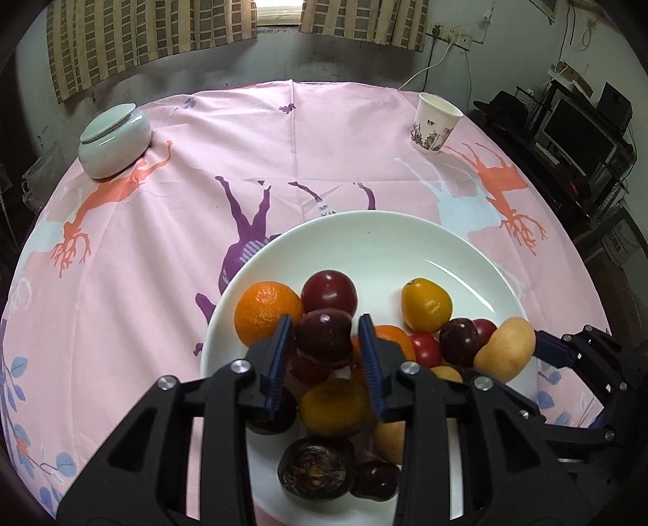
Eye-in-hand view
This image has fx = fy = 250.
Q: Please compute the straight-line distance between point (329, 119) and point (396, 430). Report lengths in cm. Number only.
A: 41.4
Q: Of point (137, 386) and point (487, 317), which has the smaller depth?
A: point (137, 386)
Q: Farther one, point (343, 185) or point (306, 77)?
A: point (306, 77)
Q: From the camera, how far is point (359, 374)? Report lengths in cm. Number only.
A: 13.5
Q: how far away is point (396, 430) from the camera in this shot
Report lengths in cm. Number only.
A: 11.2
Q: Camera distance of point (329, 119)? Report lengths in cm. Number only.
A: 36.5
